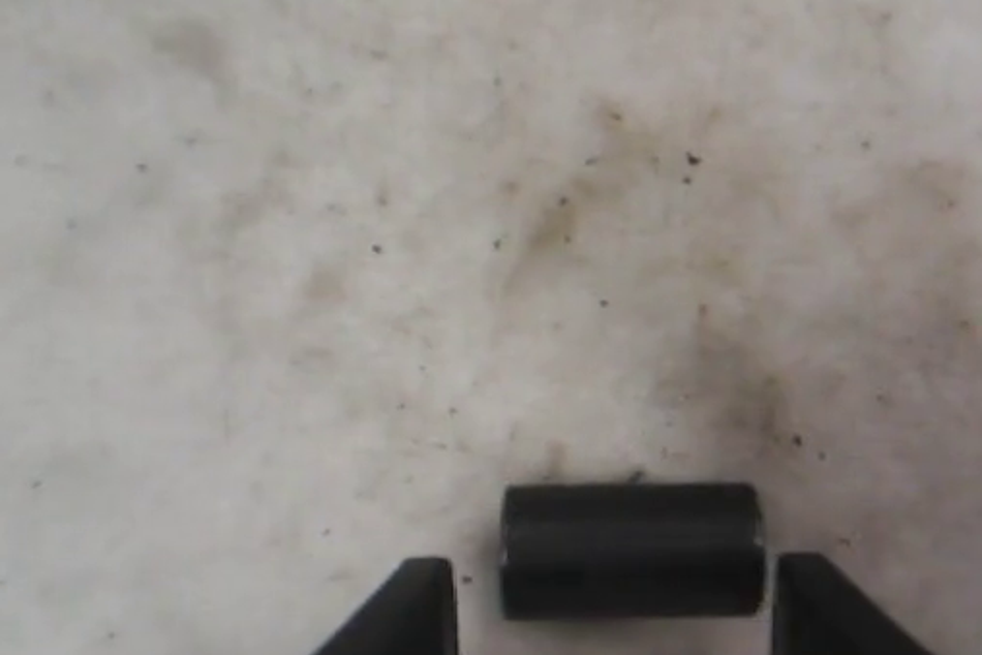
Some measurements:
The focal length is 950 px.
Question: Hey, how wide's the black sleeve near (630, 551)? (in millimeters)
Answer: 17 millimeters

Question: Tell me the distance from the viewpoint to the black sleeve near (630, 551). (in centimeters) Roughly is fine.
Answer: 12 centimeters

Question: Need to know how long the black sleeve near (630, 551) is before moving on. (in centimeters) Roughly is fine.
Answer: 3 centimeters

